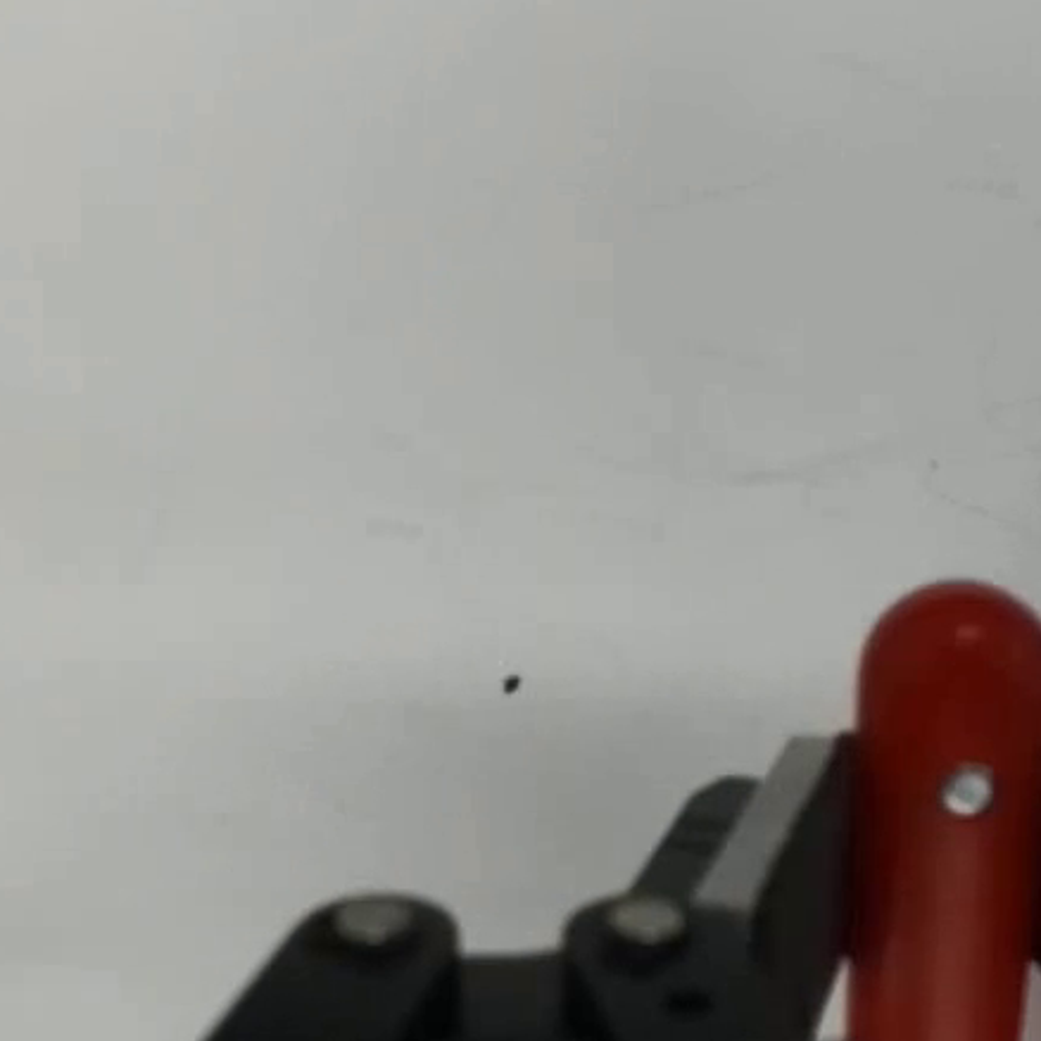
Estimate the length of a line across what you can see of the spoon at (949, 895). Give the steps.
Actual size ≈ 1.7 cm
Opposite edges: (857, 891), (1040, 900)
Size in the image = √((1040 - 857)² + (900 - 891)²) = 183 px
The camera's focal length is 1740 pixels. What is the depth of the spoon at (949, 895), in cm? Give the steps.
Distance = focal length × actual size / size in the image = 1740 × 1.7 / 183 = 16.2 cm
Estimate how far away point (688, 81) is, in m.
0.248
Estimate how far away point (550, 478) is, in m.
0.264
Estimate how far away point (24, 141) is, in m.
0.247
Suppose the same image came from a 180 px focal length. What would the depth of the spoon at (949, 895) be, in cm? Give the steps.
Distance = focal length × actual size / size in the image = 180 × 1.7 / 183 = 1.7 cm
